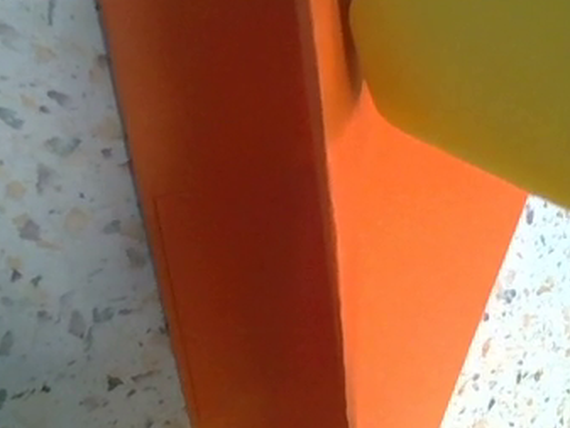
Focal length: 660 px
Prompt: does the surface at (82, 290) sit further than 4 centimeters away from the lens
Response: Yes.

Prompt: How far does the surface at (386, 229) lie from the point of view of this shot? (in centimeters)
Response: 11.5 centimeters, roughly.

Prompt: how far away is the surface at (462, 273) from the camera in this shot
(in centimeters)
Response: The depth is 12.7 centimeters.

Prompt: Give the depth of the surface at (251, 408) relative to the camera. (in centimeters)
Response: The depth is 10.1 centimeters.

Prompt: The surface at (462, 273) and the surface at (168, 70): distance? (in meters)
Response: Approximately 0.068 meters.

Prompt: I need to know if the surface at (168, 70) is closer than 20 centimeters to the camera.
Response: Yes.

